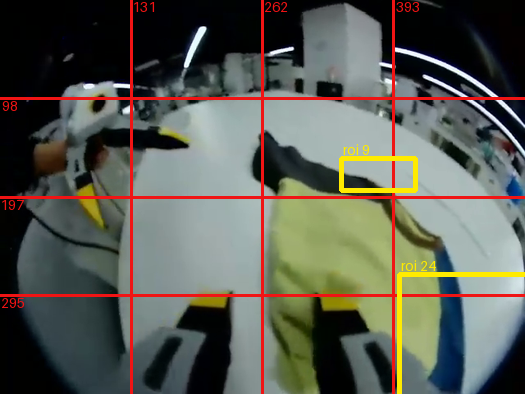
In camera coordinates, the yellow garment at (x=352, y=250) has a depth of 17.8 centimeters.
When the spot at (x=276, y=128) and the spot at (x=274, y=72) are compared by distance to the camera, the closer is the spot at (x=276, y=128).
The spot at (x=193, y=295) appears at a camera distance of 15.4 centimeters.
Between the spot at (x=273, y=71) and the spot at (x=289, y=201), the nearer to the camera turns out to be the spot at (x=289, y=201).
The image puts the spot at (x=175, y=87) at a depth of 363.6 centimeters.
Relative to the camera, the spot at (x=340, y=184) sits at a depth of 26.1 centimeters.
